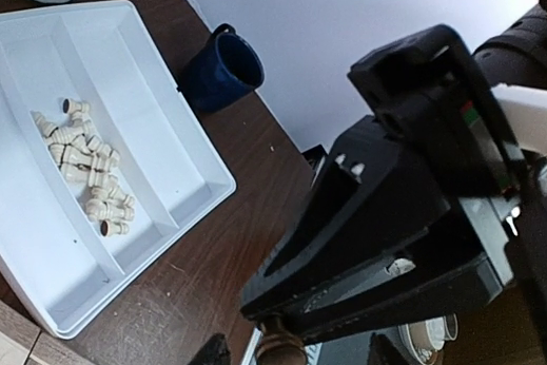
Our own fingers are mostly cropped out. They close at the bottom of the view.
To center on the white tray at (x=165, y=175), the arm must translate left.
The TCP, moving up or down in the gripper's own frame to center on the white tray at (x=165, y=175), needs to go 8 centimetres down.
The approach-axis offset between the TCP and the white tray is 28 centimetres.
